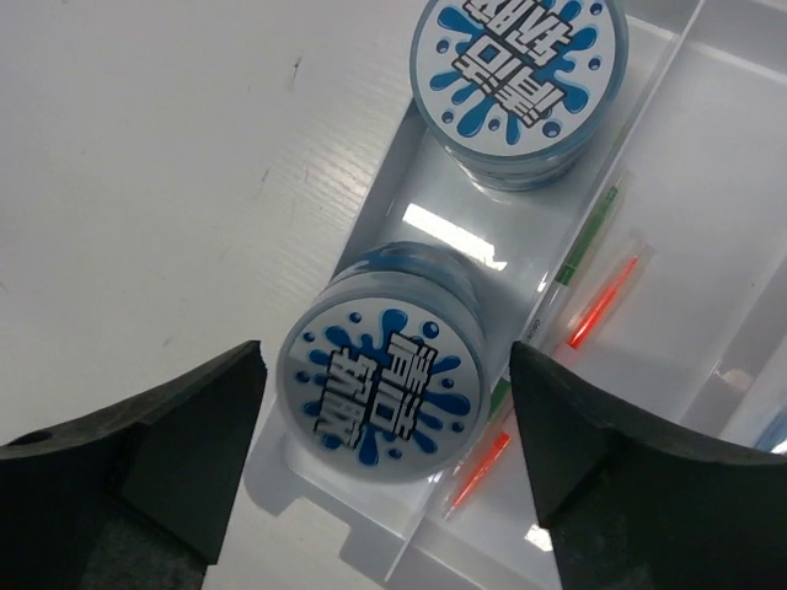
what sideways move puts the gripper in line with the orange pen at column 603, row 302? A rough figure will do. 9 cm right.
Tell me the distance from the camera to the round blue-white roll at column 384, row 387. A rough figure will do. 14 cm.
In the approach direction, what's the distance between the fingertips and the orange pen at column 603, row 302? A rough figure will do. 5 cm.
